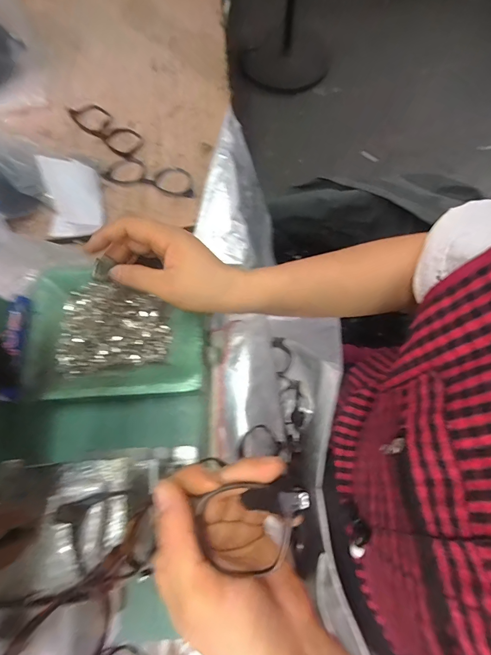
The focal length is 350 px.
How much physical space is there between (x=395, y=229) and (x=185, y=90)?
963 mm

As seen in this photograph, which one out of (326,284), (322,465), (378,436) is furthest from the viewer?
(322,465)

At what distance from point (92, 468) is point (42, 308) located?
0.254m

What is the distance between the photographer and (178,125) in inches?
25.93

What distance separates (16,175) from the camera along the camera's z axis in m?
0.485

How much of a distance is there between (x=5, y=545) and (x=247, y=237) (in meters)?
0.441

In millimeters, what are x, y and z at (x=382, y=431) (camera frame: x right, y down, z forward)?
(118, 89, 296)

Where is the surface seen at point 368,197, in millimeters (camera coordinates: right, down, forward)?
(495, -523, 1387)

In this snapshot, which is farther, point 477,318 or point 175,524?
point 477,318

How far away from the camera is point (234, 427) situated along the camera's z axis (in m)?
0.419

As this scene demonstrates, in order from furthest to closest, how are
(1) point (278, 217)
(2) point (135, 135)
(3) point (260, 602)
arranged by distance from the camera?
(1) point (278, 217)
(2) point (135, 135)
(3) point (260, 602)

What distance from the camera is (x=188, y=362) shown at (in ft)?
1.235

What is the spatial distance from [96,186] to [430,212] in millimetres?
1206

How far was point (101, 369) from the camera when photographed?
0.384 m

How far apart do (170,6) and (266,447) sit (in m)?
1.125

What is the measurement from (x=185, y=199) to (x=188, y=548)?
502 mm

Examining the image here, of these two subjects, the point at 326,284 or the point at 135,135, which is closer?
the point at 326,284

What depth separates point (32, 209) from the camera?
535 millimetres

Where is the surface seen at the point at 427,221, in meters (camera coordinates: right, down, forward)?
(0.689, -0.403, 1.311)

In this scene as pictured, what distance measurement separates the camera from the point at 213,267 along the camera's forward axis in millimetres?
332

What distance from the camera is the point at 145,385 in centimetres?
36.6

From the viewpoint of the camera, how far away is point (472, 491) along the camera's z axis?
214 mm

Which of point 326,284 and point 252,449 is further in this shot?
point 252,449
